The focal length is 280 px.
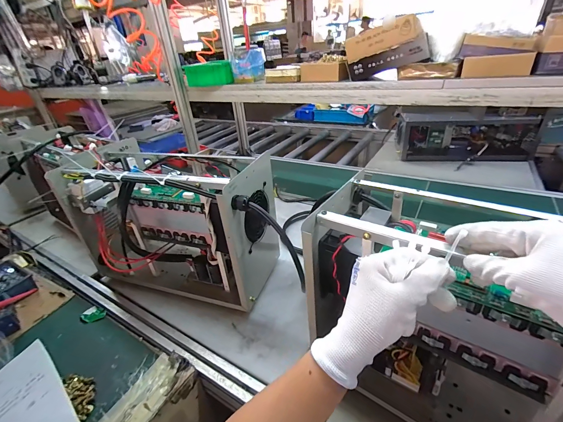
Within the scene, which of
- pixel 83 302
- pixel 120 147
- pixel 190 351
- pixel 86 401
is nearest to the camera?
pixel 86 401

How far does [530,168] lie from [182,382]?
142.5 centimetres

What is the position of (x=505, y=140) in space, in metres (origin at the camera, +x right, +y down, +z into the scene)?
(1.010, -0.320, 1.256)

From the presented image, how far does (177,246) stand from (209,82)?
0.70 meters

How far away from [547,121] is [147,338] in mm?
2231

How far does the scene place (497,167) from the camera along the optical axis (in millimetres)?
1163

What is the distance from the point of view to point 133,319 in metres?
0.67

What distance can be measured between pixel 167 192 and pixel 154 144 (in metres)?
1.32

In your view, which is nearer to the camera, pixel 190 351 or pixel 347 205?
pixel 347 205

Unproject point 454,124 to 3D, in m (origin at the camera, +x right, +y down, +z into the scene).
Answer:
(0.757, -0.379, 1.218)

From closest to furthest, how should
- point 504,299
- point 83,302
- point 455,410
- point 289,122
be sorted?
point 504,299, point 455,410, point 83,302, point 289,122

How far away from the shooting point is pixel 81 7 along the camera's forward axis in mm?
1136

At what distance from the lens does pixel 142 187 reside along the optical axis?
0.62 metres

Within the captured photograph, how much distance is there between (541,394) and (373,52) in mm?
749

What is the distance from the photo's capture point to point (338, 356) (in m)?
0.25

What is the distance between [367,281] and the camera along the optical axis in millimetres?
262

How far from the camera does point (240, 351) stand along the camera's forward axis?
1.816 feet

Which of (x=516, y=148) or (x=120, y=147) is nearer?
(x=120, y=147)

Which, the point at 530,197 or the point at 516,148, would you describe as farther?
the point at 516,148

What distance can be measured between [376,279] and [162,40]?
1.21 m

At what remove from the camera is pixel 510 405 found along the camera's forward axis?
414 mm

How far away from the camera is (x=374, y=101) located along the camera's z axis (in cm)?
79.0

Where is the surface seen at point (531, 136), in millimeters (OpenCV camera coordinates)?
(1066, -319, 1189)
